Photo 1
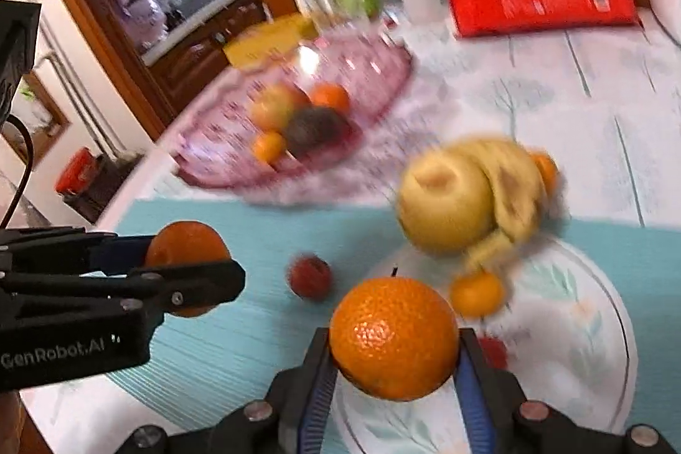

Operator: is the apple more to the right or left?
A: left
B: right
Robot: B
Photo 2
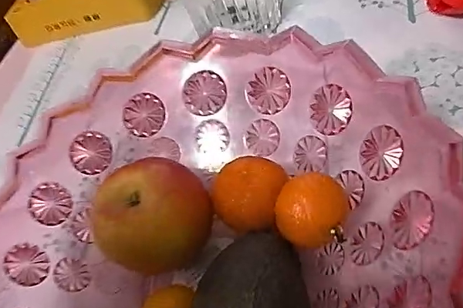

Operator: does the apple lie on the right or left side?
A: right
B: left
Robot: B
